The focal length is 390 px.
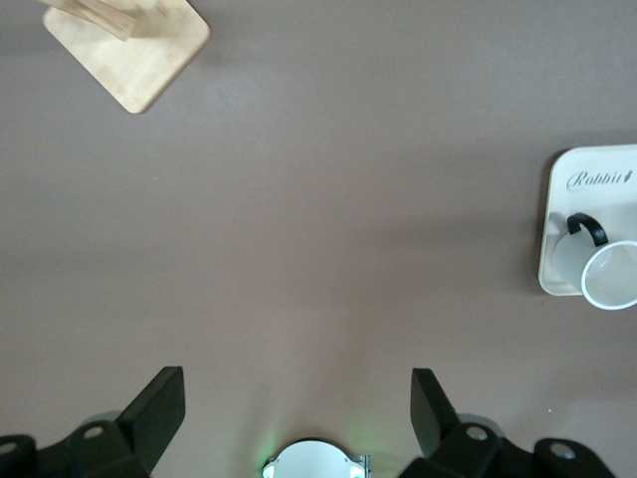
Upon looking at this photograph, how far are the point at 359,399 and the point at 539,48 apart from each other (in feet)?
1.951

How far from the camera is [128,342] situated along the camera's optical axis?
25.71 inches

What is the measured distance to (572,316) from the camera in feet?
1.995

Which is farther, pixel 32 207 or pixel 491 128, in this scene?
pixel 32 207

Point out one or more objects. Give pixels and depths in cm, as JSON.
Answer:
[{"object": "cup", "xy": [608, 275], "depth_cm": 56.3}]

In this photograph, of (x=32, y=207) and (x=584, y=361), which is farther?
(x=584, y=361)

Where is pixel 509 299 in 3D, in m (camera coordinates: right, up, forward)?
(0.295, -0.088, 0.603)

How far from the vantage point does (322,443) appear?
27.23 inches

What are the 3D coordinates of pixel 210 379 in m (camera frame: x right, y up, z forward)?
(-0.194, -0.238, 0.669)

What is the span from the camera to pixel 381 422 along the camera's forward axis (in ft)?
2.239

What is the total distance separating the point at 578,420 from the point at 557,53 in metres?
0.598

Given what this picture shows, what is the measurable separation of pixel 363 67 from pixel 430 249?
0.276 m

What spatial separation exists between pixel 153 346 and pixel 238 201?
0.977ft

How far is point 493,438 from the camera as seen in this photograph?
0.335ft

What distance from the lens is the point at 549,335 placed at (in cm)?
62.0

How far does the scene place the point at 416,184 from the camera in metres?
0.556

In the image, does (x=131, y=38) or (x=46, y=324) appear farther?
(x=46, y=324)

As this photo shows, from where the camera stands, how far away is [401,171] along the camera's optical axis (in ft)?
1.807
